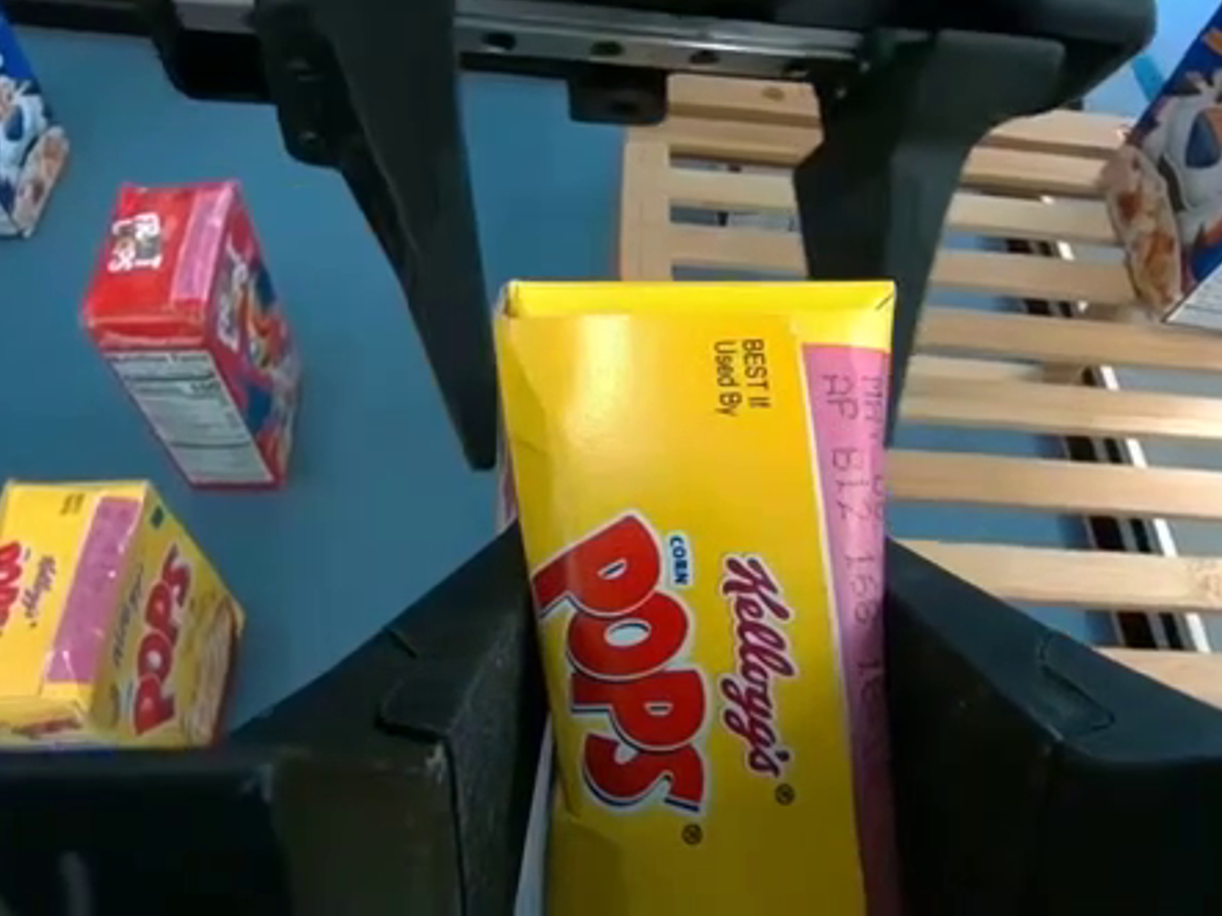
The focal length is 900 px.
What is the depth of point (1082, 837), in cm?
5.6
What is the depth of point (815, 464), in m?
0.082
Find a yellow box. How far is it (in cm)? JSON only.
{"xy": [702, 586], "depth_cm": 8.1}
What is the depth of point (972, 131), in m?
0.161
